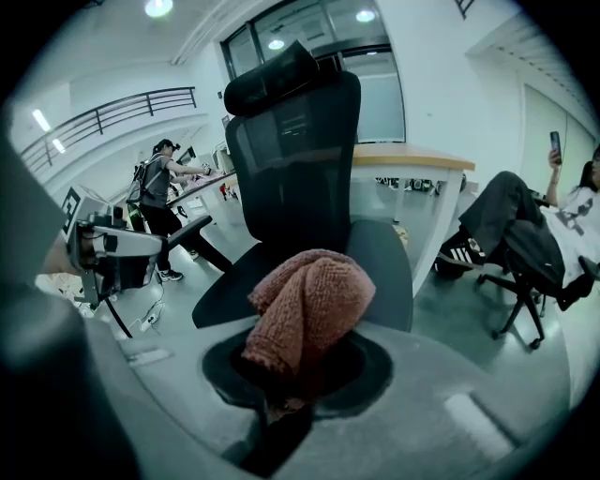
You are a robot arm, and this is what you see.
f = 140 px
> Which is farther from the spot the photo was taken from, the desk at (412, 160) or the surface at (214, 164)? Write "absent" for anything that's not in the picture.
surface at (214, 164)
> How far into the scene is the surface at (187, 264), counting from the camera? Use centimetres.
151.3
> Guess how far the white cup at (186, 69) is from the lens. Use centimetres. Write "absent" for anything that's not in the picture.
absent
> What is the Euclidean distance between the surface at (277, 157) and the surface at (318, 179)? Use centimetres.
15.6
